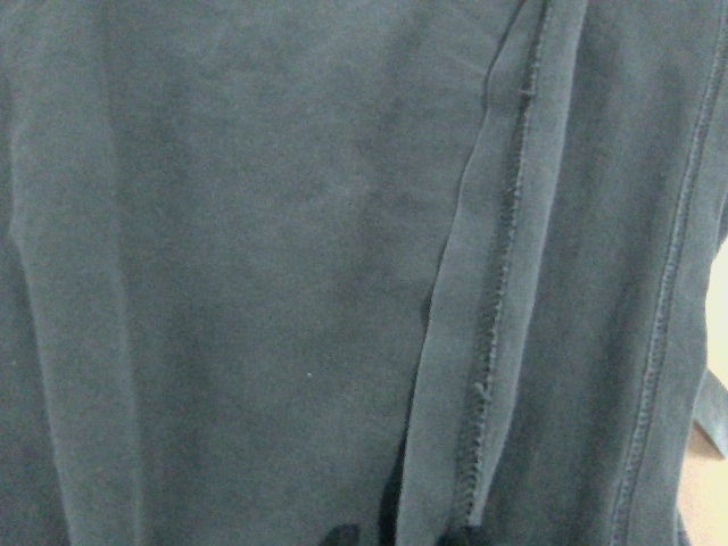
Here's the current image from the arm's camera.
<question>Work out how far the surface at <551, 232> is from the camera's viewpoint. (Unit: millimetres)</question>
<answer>189 mm.</answer>
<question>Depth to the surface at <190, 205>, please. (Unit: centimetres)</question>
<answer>18.5 cm.</answer>
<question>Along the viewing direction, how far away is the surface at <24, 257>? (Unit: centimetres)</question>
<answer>17.3 cm.</answer>
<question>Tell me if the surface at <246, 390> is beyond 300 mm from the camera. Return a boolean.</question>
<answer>False</answer>
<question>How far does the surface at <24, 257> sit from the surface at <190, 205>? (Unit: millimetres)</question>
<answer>56 mm.</answer>
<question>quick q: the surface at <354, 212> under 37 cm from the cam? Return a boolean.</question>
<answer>True</answer>
